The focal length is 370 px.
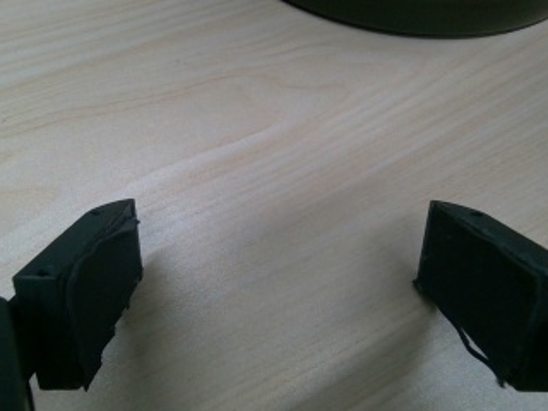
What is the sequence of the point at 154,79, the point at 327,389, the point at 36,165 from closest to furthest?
the point at 327,389, the point at 36,165, the point at 154,79

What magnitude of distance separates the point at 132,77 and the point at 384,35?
10.5 cm

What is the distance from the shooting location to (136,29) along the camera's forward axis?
15.1 cm

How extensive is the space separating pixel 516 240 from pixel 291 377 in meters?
0.06

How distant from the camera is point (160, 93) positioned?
13.6 centimetres

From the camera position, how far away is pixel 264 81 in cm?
14.2

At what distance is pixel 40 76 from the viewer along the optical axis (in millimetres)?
136

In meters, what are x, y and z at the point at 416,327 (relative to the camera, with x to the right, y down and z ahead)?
(0.039, 0.034, 0.105)

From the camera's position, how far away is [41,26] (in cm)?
14.9

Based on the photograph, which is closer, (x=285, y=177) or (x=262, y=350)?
(x=262, y=350)

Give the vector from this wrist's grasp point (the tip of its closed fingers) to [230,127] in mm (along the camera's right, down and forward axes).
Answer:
(-18, -35, 17)

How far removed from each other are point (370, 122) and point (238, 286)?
0.08 metres

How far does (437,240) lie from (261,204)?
5.2 cm

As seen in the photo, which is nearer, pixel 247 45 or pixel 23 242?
pixel 23 242

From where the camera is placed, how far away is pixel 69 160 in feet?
0.39

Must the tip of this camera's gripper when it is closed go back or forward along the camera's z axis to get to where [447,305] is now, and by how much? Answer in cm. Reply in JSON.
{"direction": "back", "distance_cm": 2.7}

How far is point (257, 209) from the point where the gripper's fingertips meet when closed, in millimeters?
10

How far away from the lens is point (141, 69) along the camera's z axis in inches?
5.55

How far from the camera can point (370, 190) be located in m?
0.12

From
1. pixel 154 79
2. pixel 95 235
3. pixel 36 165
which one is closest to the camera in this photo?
pixel 95 235

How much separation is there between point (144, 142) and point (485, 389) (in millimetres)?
124

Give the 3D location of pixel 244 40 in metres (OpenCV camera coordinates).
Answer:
(-0.013, -0.068, 0.152)

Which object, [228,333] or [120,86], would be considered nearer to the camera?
[228,333]

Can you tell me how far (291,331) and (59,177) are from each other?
88 mm

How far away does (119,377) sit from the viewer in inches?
3.65

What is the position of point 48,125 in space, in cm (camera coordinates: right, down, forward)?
(-8.0, -2.8, 12.6)

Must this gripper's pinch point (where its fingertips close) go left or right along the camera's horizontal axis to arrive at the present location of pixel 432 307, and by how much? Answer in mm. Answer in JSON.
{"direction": "right", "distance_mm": 43}
